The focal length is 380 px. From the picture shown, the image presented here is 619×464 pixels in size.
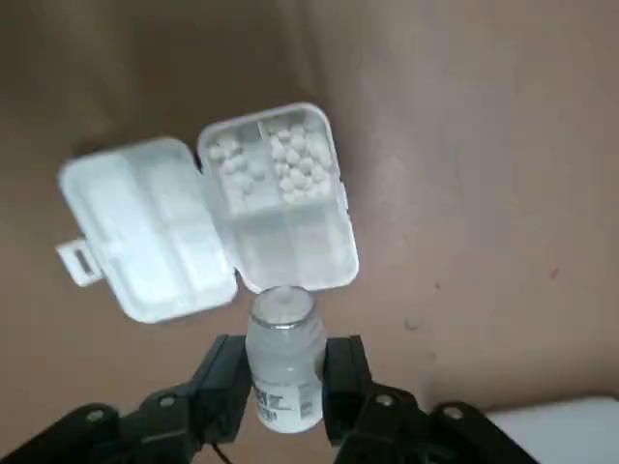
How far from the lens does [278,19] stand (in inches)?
7.63

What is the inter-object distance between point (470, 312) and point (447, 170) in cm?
10.8

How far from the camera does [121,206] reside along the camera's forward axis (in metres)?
0.22

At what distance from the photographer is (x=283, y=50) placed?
200mm

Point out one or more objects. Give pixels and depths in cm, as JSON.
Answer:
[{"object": "bottle", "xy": [280, 340], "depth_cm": 12.1}, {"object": "open box", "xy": [290, 222], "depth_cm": 22.0}, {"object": "counter", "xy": [464, 146], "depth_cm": 21.9}]

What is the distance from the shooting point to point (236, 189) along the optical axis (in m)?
0.22

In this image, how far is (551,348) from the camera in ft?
0.91

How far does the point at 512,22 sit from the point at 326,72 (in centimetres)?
9.9

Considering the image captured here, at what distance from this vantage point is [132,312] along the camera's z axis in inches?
9.47

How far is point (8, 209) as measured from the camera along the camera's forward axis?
0.782 ft

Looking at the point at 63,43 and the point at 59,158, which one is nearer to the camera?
the point at 63,43

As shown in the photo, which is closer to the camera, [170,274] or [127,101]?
[127,101]

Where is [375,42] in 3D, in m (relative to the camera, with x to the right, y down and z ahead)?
(0.033, -0.103, 0.197)

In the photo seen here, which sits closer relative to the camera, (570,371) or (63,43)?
(63,43)

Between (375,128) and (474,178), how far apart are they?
69 mm

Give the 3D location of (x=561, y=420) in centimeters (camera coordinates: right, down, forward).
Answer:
(18.7, 13.9, 27.9)

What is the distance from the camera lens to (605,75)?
0.663ft

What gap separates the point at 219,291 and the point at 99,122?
0.405 feet
